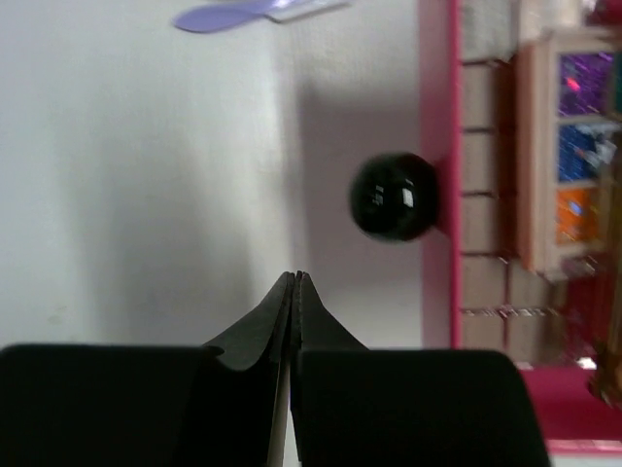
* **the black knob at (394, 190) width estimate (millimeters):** 27
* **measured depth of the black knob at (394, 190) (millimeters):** 116
